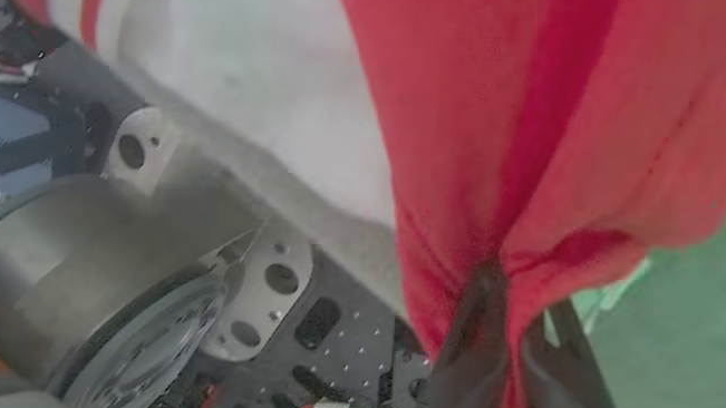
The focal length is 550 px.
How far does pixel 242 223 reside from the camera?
357 millimetres

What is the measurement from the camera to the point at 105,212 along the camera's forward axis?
321 mm

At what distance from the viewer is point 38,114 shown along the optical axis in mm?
389

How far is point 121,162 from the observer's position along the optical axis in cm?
39.8

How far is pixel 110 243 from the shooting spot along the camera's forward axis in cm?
31.7

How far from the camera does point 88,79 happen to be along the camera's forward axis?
1.277 ft

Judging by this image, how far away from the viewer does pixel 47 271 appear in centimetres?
31.1
